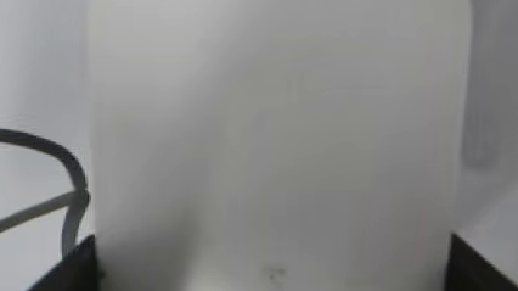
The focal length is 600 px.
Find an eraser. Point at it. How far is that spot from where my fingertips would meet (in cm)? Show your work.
Where the fingertips would meet: pixel (266, 273), depth ≈ 12.1 cm
Eraser: pixel (276, 184), depth ≈ 9.9 cm
Forward = object depth - fingertip depth = 9.9 - 12.1 = -2.2 cm
Right of the fingertips ≈ 0.2 cm
Down from the fingertips ≈ -1.9 cm
Straight-line distance = √(forward² + right² + down²) = √((-2.2)² + 0.2² + (-1.9)²) = 2.9 cm
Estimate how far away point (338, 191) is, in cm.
9.9
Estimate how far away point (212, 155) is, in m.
0.10
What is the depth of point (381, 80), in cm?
9.5
